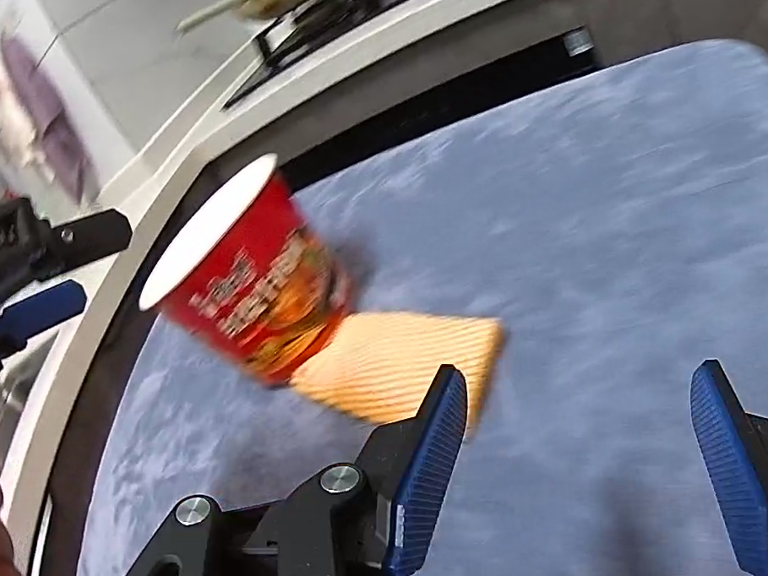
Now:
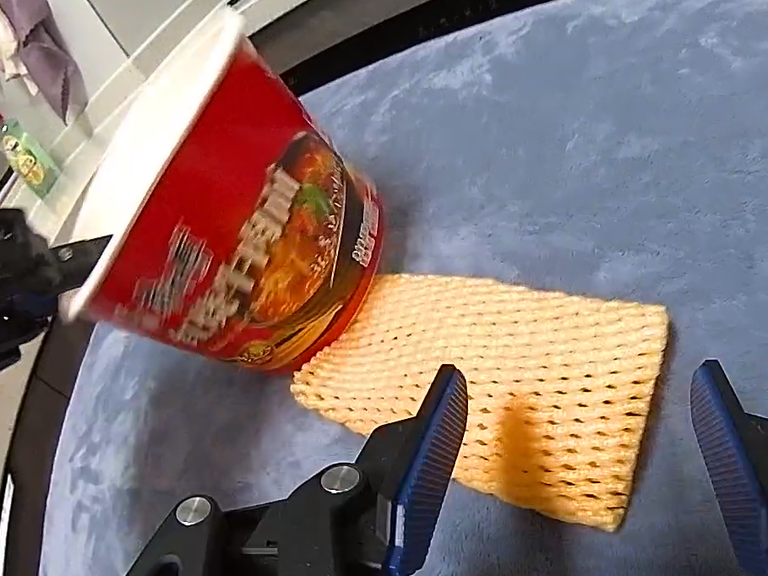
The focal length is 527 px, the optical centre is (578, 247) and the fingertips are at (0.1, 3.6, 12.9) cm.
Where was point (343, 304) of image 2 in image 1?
[326, 325]
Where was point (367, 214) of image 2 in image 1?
[341, 275]
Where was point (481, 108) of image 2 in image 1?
[415, 205]
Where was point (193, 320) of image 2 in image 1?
[237, 313]
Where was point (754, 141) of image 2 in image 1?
[576, 216]
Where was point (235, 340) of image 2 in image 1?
[259, 344]
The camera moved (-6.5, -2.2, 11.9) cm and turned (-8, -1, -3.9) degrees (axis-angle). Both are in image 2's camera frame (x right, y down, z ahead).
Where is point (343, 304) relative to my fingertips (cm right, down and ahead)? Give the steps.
Match in image 1: (326, 325)
Lens distortion: too large to triangulate
Estimated depth ≈ 19.5 cm
Right of the camera ≈ -9.4 cm
Down from the camera ≈ 2.3 cm
From the fingertips = (right, down, depth) − fingertips = (-9.4, 2.3, 19.5) − (0.1, 3.6, 12.9) = (-9.5, -1.3, 6.6) cm
Would closing now pinch that exact spot? no
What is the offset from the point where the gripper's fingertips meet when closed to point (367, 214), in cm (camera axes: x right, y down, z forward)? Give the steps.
Match in image 1: (341, 275)
Lens distortion: too large to triangulate
Estimated depth ≈ 21.1 cm
Right of the camera ≈ -9.0 cm
Down from the camera ≈ -1.4 cm
From the fingertips = (right, down, depth) − fingertips = (-9.0, -1.4, 21.1) − (0.1, 3.6, 12.9) = (-9.1, -5.0, 8.2) cm
Would closing now pinch that exact spot? no
